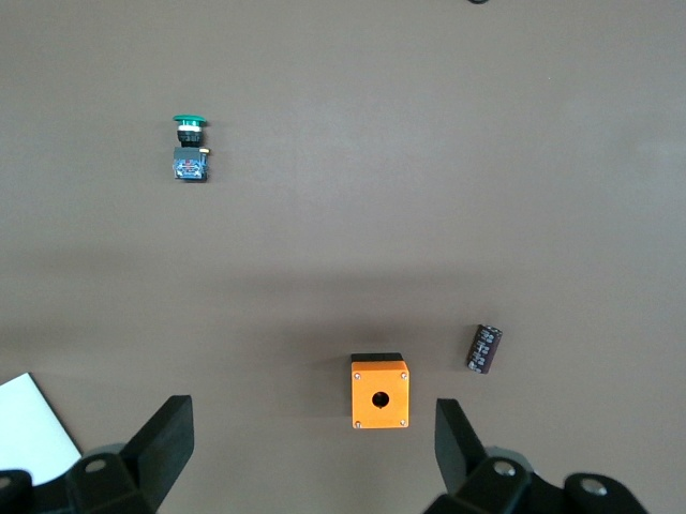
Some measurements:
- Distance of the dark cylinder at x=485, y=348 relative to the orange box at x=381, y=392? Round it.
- Approx. 15 centimetres.
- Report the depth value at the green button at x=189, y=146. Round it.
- Approx. 52 centimetres.
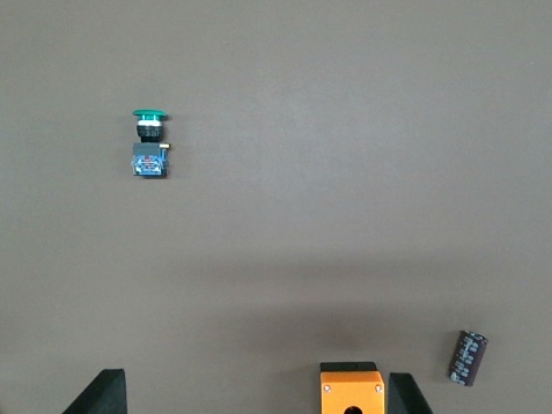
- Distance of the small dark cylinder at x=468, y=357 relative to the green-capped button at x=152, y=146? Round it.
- Approx. 46 centimetres.
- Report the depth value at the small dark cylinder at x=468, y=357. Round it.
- Approx. 53 centimetres.
